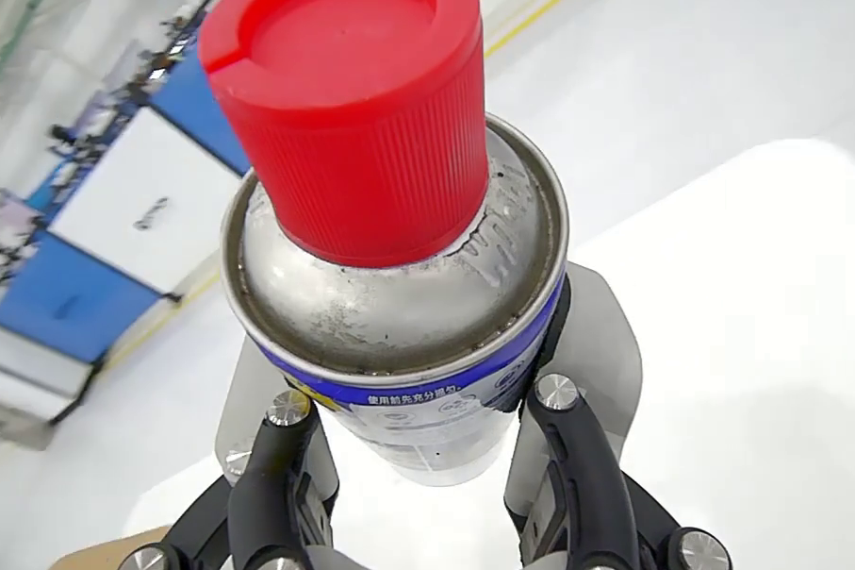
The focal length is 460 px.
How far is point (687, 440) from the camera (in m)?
0.279
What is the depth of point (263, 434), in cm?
8.9
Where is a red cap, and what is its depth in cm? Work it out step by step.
Pixel: (343, 59)
Edge pixels: (223, 111), (482, 99)
Size in pixels = sqrt((482 - 223)^2 + (111 - 99)^2) = 259 px
Physical size ≈ 3.0 cm
Depth = focal length * physical size / size in pixels = 460 * 3.0 / 259 = 5.3 cm
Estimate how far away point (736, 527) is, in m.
0.239
